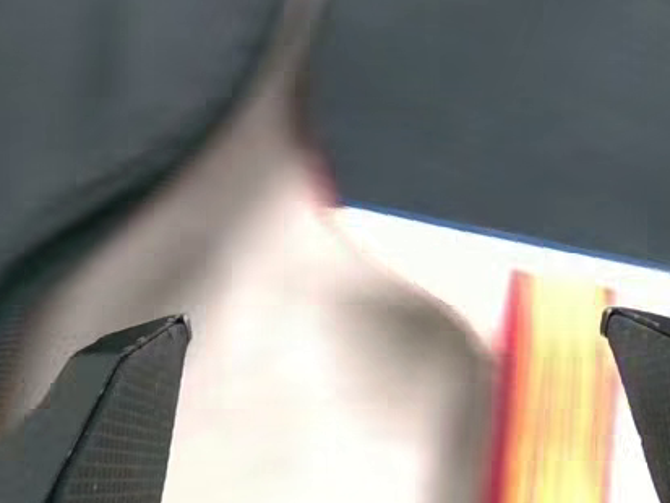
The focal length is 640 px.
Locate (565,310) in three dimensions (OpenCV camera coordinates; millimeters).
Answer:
(58, 15, 161)

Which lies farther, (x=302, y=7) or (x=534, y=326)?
(x=302, y=7)

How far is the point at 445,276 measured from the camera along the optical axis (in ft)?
0.573

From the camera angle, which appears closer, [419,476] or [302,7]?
[419,476]

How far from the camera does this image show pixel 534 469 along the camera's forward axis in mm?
139

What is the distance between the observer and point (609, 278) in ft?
0.575

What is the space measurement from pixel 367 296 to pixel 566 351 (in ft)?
0.171

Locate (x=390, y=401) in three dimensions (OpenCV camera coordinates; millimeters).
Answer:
(14, 39, 164)

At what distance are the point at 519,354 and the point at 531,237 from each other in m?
0.039

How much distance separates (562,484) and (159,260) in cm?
11.4

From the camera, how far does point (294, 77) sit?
192mm

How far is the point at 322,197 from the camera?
18.0 centimetres

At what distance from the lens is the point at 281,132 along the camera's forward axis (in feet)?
0.611

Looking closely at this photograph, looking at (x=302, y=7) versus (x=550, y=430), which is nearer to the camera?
(x=550, y=430)

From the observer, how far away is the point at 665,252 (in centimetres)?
17.9

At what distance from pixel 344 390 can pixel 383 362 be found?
0.041 ft

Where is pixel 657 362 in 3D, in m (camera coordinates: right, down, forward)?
(0.046, 0.016, 0.091)

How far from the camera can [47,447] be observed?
64 mm

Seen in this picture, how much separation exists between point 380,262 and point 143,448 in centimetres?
10.3

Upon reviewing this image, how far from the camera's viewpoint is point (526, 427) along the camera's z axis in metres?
0.144

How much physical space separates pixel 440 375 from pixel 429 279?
26mm
